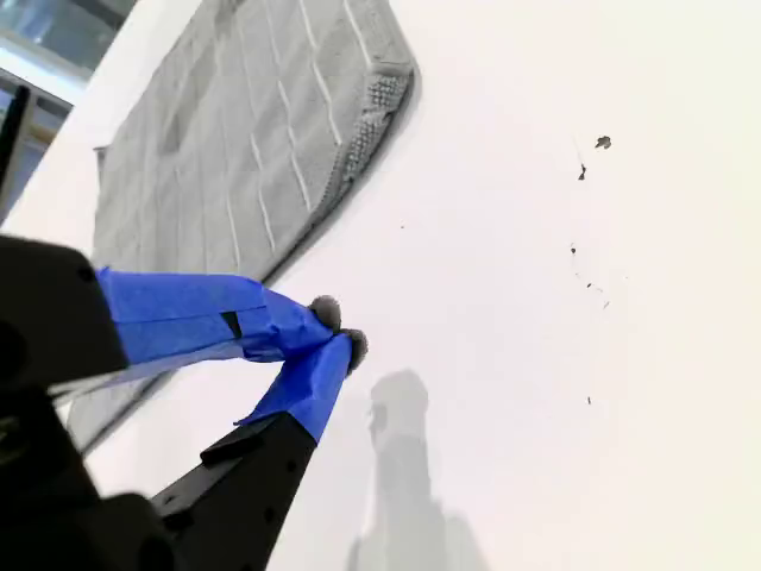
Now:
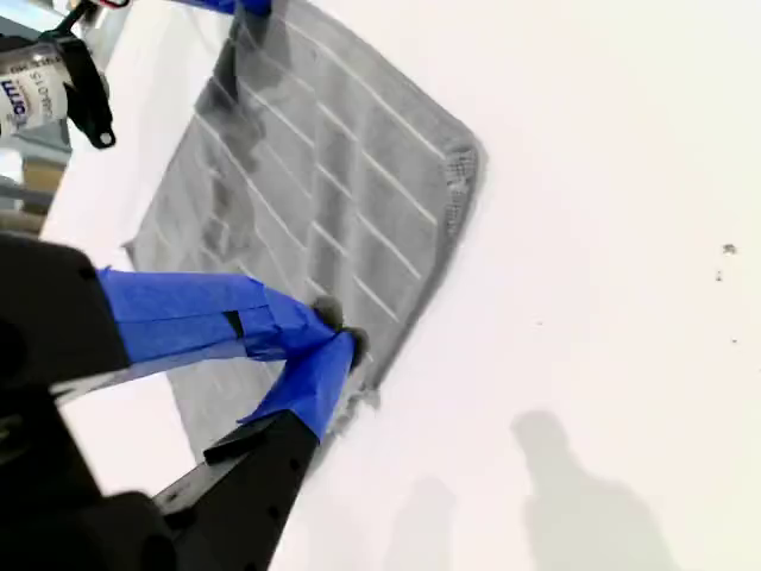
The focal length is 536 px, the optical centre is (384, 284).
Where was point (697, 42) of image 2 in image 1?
out of view
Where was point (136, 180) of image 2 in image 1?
[126, 88]
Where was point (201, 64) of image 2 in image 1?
out of view
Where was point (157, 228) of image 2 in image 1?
[127, 134]
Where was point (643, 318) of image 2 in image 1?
[505, 231]
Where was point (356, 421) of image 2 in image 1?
hidden
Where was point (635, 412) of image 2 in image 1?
[468, 338]
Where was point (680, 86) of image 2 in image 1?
out of view
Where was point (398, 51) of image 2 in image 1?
out of view
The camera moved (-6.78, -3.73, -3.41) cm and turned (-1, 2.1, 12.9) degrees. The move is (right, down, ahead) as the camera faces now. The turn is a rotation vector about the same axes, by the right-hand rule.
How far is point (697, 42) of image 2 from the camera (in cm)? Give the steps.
Same point in image 1: out of view, so can't triangulate
Depth by eye: about 19.1 cm
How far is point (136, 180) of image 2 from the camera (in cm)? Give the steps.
Same point in image 1: (126, 88)
Lens distortion: small
Corrected for the turn = (126, 88) rotated by (1, -2.1, -12.9) degrees = (60, 140)
Shift in x = 60 - 136 = -76 px
Pixels from centre = 60 - 384 = -324 px
Depth = (focal length * move right - pixels from centre * move ahead) / shift = (536 * (-6.78) - (-324) * (-3.41)) / (-76) = (-3634.08 - 1104.84) / (-76) = -4738.92 / (-76) = 62.4 cm
